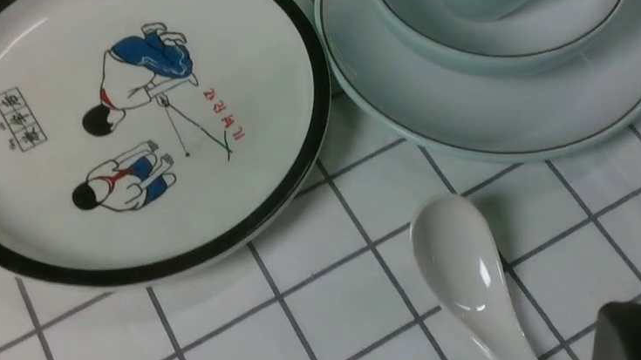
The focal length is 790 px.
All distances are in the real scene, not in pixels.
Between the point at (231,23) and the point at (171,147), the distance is 7.5 centimeters.
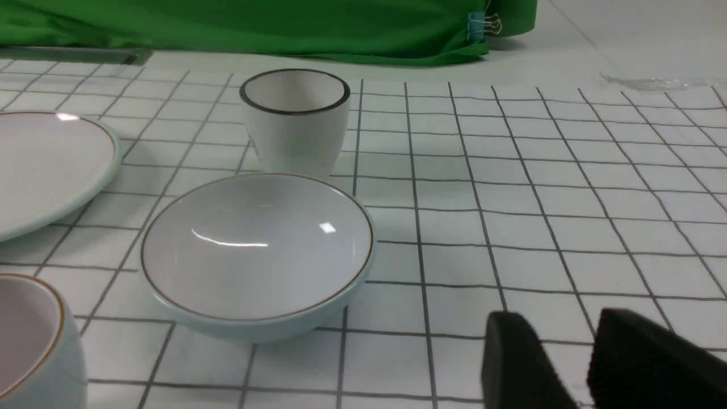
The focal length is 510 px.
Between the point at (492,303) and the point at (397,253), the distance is 7.2 centimeters.
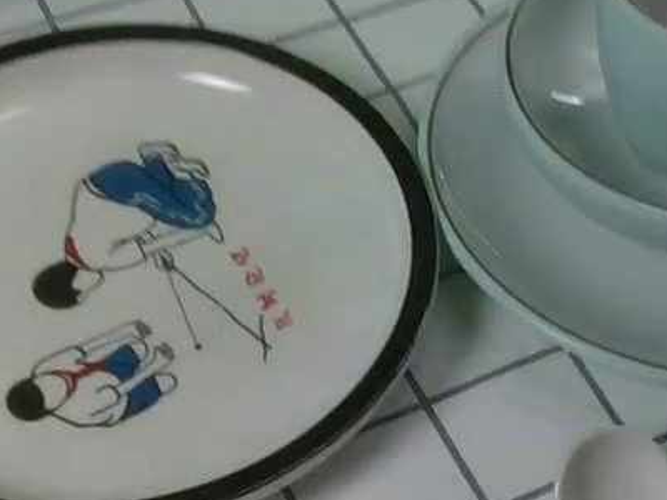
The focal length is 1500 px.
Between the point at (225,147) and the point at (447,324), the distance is 9.5 centimeters.
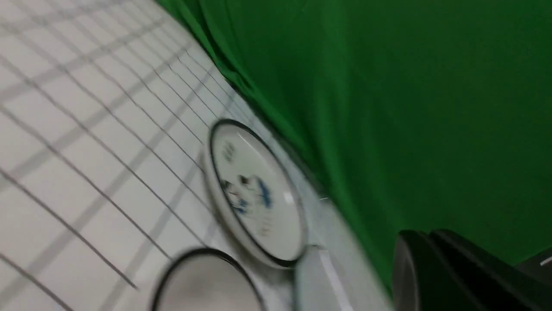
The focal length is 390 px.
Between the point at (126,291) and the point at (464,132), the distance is 63.3 centimeters.
